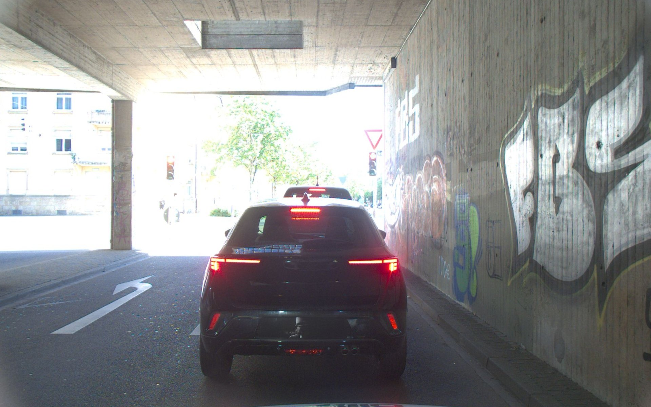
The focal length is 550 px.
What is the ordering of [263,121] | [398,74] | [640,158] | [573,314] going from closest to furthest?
[640,158], [573,314], [398,74], [263,121]

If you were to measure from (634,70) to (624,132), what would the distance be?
1.37 ft

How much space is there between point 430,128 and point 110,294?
6.06 meters

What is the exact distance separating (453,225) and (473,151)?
143 centimetres

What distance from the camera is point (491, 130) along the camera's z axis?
6680 millimetres

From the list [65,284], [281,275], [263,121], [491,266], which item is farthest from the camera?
[263,121]

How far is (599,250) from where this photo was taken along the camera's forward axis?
13.9 feet

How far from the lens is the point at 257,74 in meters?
15.1

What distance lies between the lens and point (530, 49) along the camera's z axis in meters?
5.48

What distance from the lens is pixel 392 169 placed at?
1443cm

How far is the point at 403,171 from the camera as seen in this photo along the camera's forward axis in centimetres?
1261

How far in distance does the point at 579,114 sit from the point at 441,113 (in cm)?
471

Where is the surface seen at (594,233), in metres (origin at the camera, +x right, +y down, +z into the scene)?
(2.05, 0.25, 4.25)

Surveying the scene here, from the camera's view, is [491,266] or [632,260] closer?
[632,260]

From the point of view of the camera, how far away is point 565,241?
4755mm

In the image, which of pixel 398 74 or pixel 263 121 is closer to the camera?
pixel 398 74

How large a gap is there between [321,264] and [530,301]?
246cm

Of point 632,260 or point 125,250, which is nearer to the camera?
point 632,260

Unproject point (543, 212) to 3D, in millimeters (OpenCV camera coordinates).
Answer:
(2010, 112, 5174)

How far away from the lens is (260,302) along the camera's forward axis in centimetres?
420

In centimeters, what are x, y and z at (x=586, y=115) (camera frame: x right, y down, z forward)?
(206, -65, 443)

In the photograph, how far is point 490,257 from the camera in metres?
6.64

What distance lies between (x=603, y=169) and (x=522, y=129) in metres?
1.68
